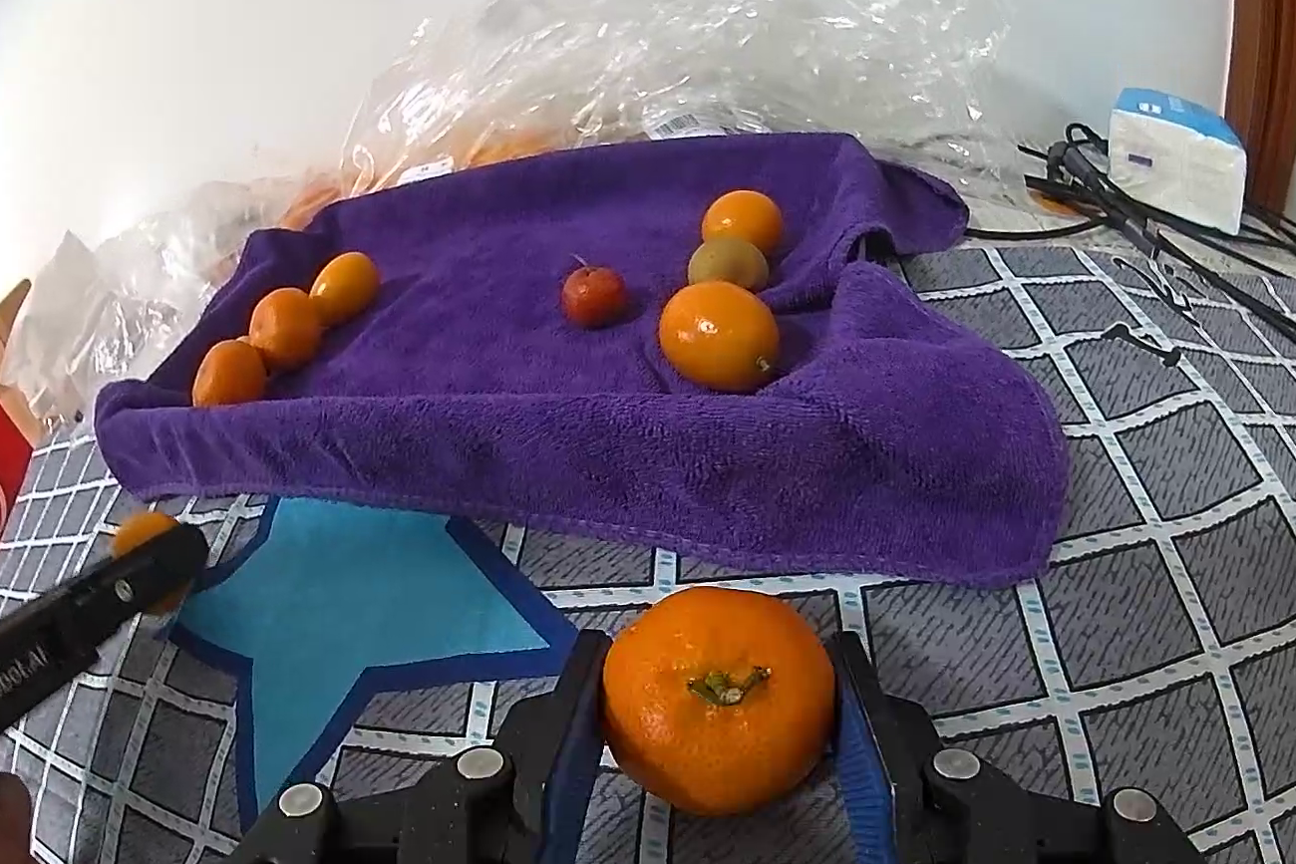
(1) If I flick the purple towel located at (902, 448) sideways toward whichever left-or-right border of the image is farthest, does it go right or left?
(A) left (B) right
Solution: (A)
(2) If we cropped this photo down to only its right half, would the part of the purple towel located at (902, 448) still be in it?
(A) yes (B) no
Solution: (A)
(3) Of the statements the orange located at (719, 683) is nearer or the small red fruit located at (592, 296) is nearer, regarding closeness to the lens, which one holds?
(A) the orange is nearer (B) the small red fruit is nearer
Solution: (A)
